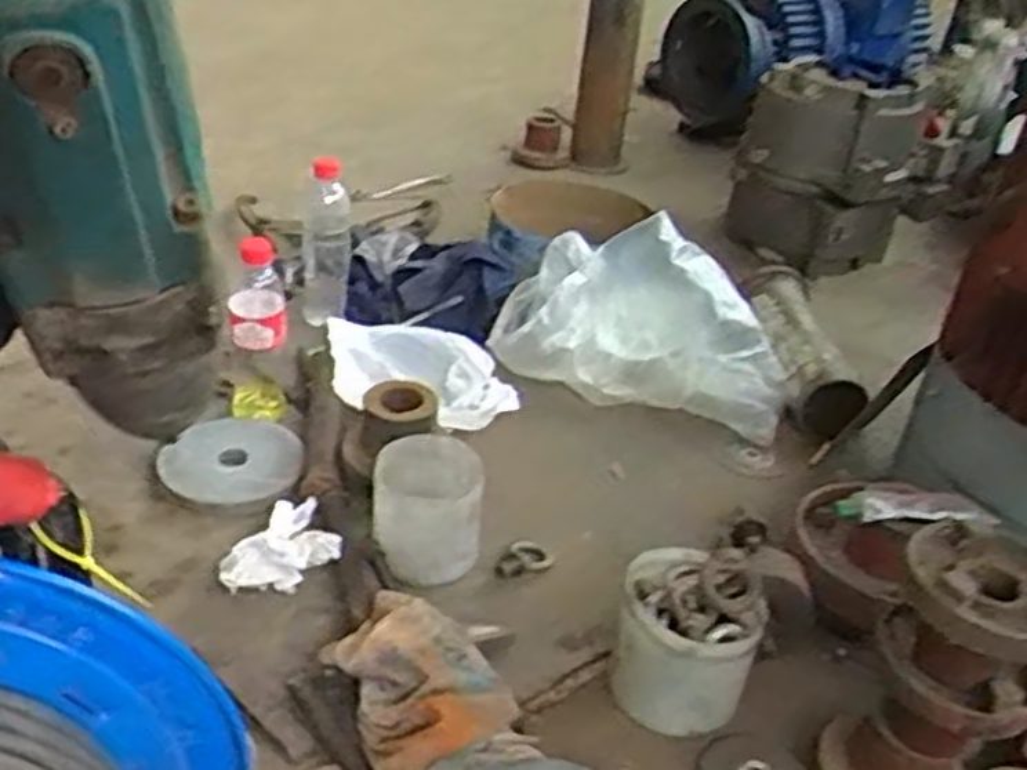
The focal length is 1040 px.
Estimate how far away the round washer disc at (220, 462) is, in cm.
108.2
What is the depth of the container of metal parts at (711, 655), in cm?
86.8
